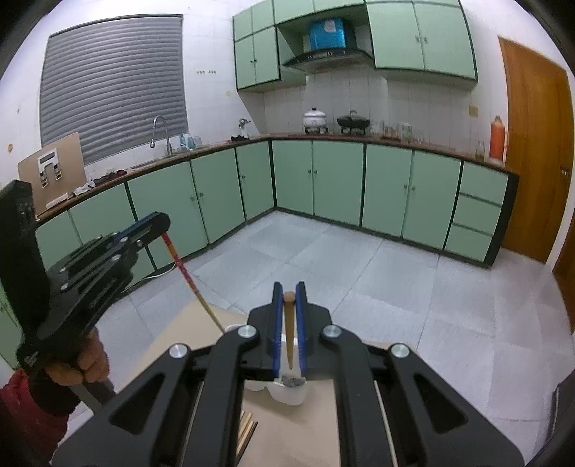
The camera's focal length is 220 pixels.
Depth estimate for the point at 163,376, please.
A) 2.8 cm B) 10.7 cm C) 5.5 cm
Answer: C
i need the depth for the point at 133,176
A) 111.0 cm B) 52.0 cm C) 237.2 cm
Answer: A
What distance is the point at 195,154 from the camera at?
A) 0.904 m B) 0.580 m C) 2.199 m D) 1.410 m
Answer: D
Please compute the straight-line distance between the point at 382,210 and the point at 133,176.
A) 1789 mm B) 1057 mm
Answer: A
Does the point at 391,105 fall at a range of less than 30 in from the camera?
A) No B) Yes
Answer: A
